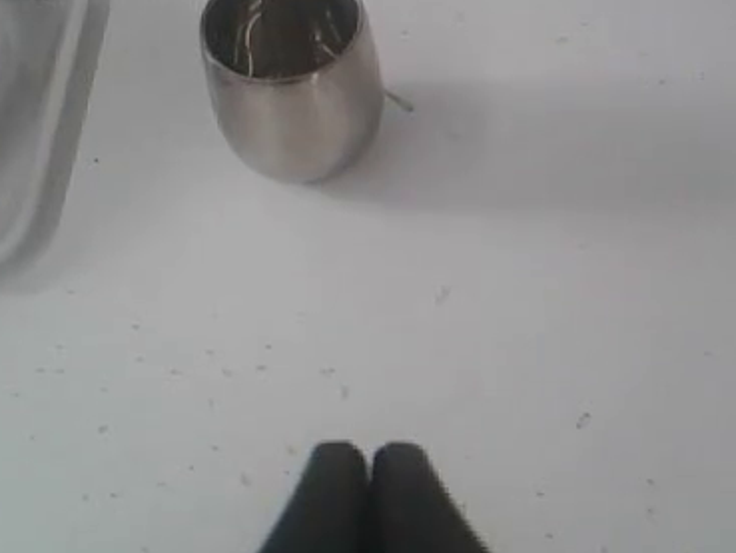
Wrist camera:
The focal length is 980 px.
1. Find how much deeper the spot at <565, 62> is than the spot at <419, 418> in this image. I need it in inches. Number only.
4
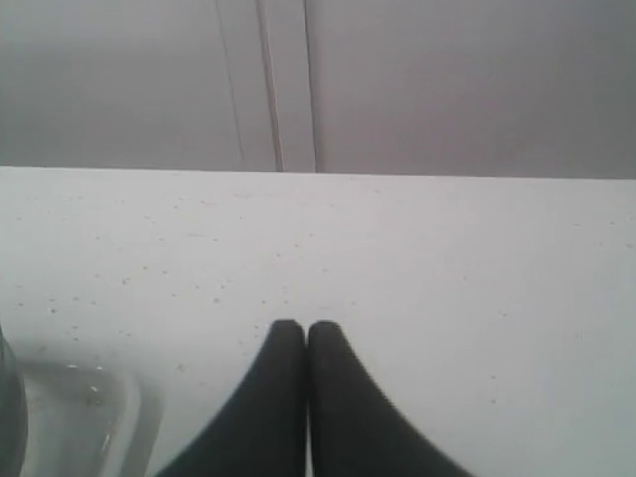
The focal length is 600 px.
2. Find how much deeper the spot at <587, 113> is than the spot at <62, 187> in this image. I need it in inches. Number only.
15
